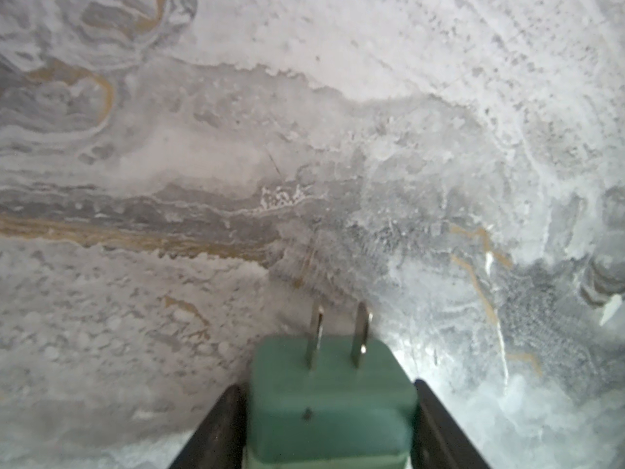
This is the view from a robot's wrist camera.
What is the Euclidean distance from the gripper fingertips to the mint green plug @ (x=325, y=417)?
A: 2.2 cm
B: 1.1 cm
A
